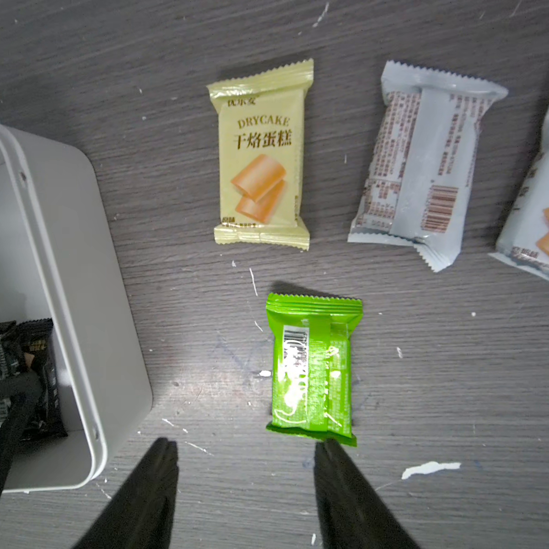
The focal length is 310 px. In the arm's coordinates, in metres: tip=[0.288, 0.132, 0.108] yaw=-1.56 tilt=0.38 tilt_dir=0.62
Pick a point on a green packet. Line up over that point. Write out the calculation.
Green packet: pixel (314, 325)
Going straight down, the gripper lands at: (290, 346)
Offset right in the picture ≈ 0.013 m
Offset up in the picture ≈ 0.012 m
Picture right, in the arm's axes = (cos(yaw), sin(yaw)) = (cos(-1.56), sin(-1.56)) = (0.011, -1.000)
Picture up, in the arm's axes = (-sin(yaw), cos(yaw)) = (1.000, 0.011)
Move = offset right × picture right + offset up × picture up = 0.013 × (0.011, -1.000) + 0.012 × (1.000, 0.011) = (0.012, -0.013) m
Target = tip + move = (0.288, 0.132) + (0.012, -0.013) = (0.300, 0.119) m
Length of the move = √(0.012² + (-0.013)²) = 0.018 m
Lined up before the move (within 0.02 m)? 0.018 < 0.02, so yes
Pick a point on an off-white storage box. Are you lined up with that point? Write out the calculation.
Off-white storage box: pixel (51, 220)
Going straight down, the gripper lands at: (290, 346)
Offset right in the picture ≈ -0.117 m
Offset up in the picture ≈ 0.067 m
Picture right, in the arm's axes = (cos(yaw), sin(yaw)) = (cos(-1.56), sin(-1.56)) = (0.011, -1.000)
Picture up, in the arm's axes = (-sin(yaw), cos(yaw)) = (1.000, 0.011)
Move = offset right × picture right + offset up × picture up = -0.117 × (0.011, -1.000) + 0.067 × (1.000, 0.011) = (0.066, 0.118) m
Target = tip + move = (0.288, 0.132) + (0.066, 0.118) = (0.354, 0.250) m
Length of the move = √(0.066² + 0.118²) = 0.135 m
Lined up (within 0.02 m)? 0.135 ≥ 0.02, so no
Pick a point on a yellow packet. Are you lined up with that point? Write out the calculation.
Yellow packet: pixel (259, 104)
Going straight down, the gripper lands at: (290, 346)
Offset right in the picture ≈ -0.019 m
Offset up in the picture ≈ 0.122 m
Picture right, in the arm's axes = (cos(yaw), sin(yaw)) = (cos(-1.56), sin(-1.56)) = (0.011, -1.000)
Picture up, in the arm's axes = (-sin(yaw), cos(yaw)) = (1.000, 0.011)
Move = offset right × picture right + offset up × picture up = -0.019 × (0.011, -1.000) + 0.122 × (1.000, 0.011) = (0.122, 0.020) m
Target = tip + move = (0.288, 0.132) + (0.122, 0.020) = (0.410, 0.152) m
Length of the move = √(0.122² + 0.020²) = 0.124 m
Lined up (within 0.02 m)? 0.124 ≥ 0.02, so no
